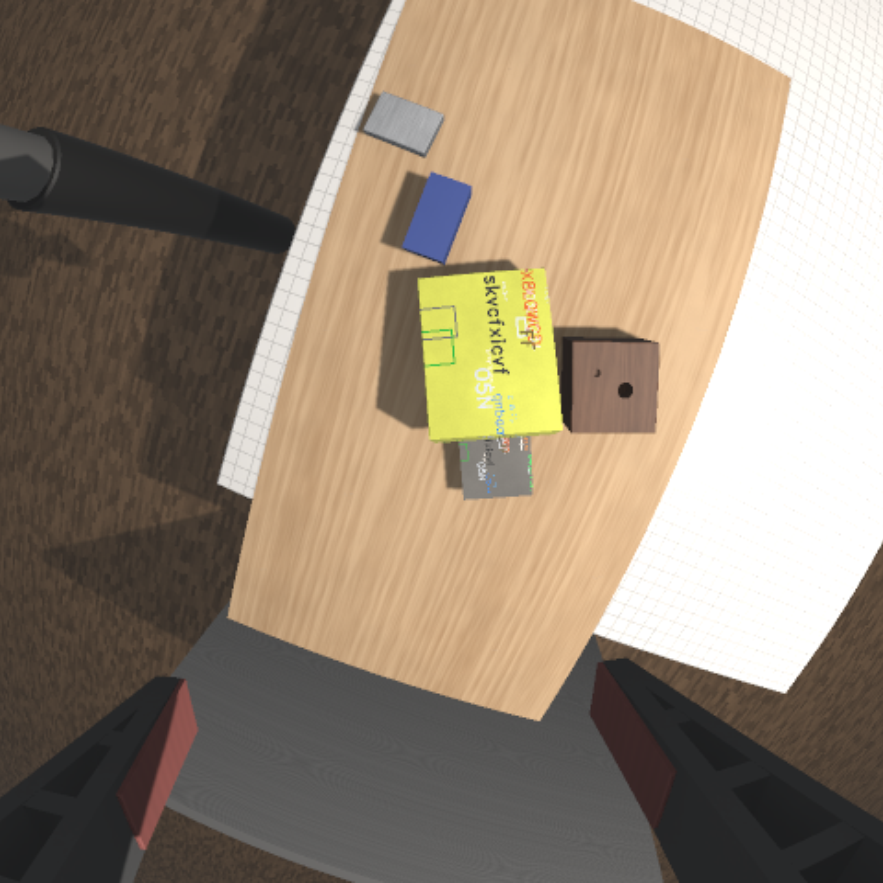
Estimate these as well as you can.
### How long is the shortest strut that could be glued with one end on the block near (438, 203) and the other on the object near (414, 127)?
0.021 meters

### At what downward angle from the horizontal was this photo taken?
75 degrees

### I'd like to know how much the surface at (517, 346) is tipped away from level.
17 degrees

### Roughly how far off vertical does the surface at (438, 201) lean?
90 degrees

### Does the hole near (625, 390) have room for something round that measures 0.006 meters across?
yes

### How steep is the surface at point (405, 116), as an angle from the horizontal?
0 degrees

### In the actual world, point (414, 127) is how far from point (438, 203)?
0.071 meters

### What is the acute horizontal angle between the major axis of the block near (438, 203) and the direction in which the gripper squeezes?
68 degrees

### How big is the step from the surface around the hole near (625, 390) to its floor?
0.018 meters

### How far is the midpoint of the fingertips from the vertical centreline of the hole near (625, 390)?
0.126 meters

